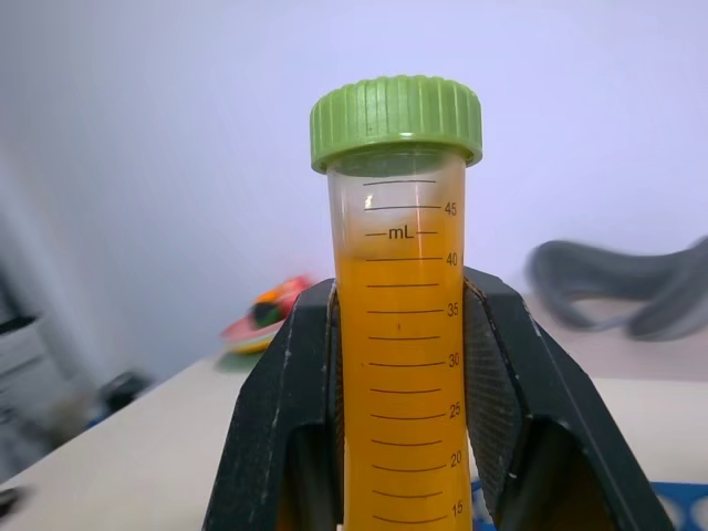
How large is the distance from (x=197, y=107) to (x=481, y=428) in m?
0.871

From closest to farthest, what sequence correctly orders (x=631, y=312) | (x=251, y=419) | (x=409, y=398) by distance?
(x=251, y=419) → (x=409, y=398) → (x=631, y=312)

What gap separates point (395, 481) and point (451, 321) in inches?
1.30

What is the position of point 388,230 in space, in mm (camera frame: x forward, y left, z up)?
(79, -7, 5)

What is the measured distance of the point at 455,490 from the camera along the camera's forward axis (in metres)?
0.087

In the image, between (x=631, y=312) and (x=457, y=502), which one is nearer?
(x=457, y=502)

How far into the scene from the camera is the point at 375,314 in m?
0.081

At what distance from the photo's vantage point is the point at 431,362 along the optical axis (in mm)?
81

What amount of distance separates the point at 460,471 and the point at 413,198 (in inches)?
2.19

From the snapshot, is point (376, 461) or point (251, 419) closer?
point (251, 419)

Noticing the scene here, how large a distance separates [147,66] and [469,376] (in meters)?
0.960

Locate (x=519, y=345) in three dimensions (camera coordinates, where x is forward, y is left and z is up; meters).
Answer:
(0.067, -0.026, -0.013)

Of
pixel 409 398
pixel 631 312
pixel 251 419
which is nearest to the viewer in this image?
pixel 251 419

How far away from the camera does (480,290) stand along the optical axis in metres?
0.082

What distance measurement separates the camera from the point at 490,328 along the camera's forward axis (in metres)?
0.073

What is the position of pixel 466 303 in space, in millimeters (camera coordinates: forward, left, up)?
(86, -23, -8)

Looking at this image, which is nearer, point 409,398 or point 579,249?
point 409,398

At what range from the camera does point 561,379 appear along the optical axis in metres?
0.062

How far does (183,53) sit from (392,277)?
2.878ft

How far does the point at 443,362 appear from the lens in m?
0.082

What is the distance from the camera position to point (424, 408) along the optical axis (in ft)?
0.269

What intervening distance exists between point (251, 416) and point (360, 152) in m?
0.047

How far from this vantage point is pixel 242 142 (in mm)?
802
